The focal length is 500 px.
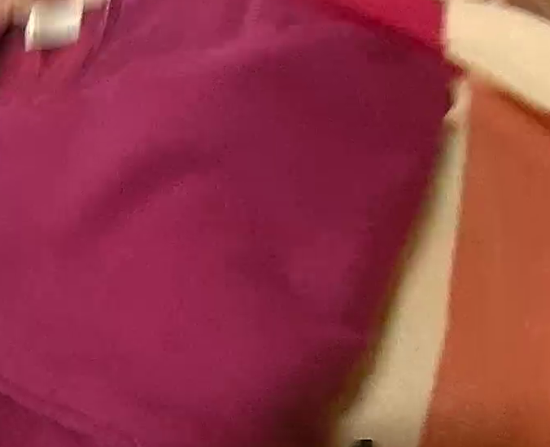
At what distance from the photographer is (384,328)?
0.15 metres

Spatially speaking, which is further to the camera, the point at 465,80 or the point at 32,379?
the point at 465,80

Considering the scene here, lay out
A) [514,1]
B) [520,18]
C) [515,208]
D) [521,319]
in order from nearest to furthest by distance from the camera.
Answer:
1. [521,319]
2. [515,208]
3. [520,18]
4. [514,1]

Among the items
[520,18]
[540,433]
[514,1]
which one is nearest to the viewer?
[540,433]

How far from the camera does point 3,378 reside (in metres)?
0.14

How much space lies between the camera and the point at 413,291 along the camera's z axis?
0.510 feet

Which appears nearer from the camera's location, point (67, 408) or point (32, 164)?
point (67, 408)

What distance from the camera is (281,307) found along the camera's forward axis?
13.1 cm

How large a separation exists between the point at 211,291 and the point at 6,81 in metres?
0.22

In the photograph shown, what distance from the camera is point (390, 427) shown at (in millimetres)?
130

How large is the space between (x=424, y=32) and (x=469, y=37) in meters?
0.02

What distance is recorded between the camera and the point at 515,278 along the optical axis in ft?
0.51

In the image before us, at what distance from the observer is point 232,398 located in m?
0.12

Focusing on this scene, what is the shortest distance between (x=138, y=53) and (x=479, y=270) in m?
0.17

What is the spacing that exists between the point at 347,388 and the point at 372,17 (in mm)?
170

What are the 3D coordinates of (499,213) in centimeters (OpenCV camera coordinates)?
(8.0, -0.6, 17.0)

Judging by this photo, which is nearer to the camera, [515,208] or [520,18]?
[515,208]

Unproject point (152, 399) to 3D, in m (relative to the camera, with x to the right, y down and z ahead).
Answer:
(-0.032, 0.044, 0.122)

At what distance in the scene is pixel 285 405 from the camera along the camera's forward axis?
0.12 m

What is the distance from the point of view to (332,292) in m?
0.13

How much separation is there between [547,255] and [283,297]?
0.10 metres

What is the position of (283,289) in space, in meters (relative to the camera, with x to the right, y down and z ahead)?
(0.002, 0.018, 0.134)

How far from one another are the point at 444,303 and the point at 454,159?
0.06m
